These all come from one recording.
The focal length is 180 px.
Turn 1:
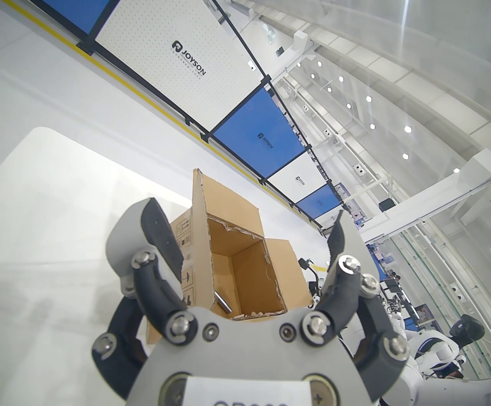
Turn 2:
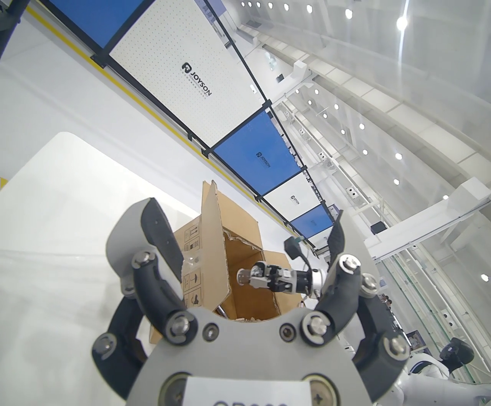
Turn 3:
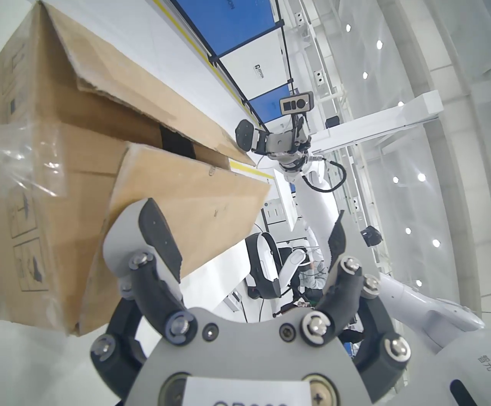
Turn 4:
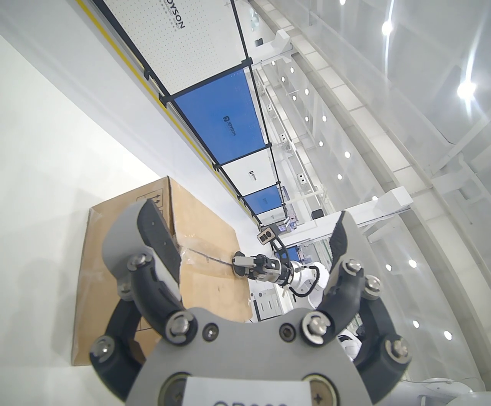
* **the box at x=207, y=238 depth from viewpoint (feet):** 1.2
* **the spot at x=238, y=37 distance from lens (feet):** 5.8
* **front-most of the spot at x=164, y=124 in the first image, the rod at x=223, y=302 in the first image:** rod at x=223, y=302 in the first image
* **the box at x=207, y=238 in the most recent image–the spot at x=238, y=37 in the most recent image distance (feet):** 7.4
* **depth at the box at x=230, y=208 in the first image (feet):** 1.8
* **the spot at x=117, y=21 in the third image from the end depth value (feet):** 4.9
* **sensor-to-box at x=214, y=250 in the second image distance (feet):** 1.0
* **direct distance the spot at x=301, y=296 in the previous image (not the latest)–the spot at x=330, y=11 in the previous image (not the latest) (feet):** 25.0
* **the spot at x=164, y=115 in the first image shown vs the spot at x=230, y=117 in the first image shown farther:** spot at x=230, y=117 in the first image shown
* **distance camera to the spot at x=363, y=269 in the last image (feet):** 0.3
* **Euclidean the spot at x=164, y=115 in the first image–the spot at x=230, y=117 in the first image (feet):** 2.7
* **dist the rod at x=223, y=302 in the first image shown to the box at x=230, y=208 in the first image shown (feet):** 0.9
